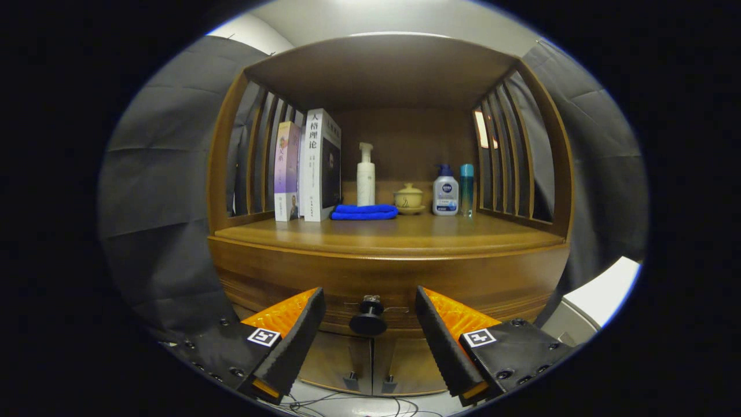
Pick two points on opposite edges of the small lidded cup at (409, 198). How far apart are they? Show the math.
Physical size ≈ 6.9 cm
Opposite edges: (394, 201), (423, 197)
Apparent size = sqrt((423 - 394)^2 + (201 - 197)^2) = 29 px
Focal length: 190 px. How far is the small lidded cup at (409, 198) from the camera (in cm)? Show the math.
Distance from the camera = focal length * physical size / apparent size = 190 * 6.9 / 29 = 45.2 cm
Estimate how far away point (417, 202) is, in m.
0.435
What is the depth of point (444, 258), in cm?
18.1
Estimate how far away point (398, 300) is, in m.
0.189
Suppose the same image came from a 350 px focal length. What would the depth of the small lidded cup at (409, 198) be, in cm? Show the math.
Distance from the camera = focal length * physical size / apparent size = 350 * 6.9 / 29 = 83.3 cm
